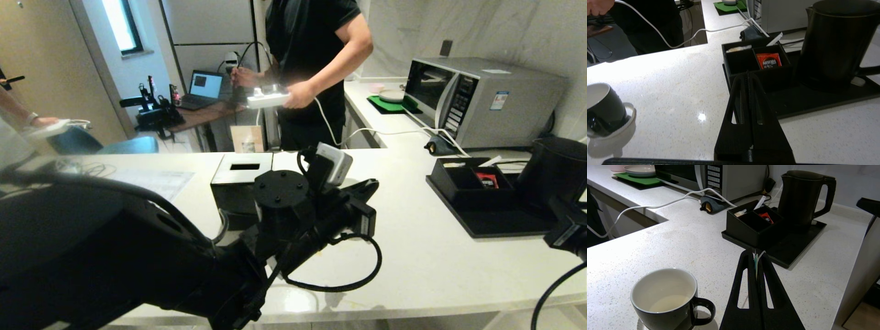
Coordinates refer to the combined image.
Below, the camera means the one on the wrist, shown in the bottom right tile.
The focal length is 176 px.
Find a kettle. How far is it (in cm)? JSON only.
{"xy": [802, 197], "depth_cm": 55.5}
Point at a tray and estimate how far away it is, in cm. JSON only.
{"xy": [796, 245], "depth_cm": 54.6}
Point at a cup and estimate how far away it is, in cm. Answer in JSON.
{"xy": [664, 304], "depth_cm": 29.9}
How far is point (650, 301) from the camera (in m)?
0.278
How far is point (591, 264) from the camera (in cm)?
41.0
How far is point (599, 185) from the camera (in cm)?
89.7
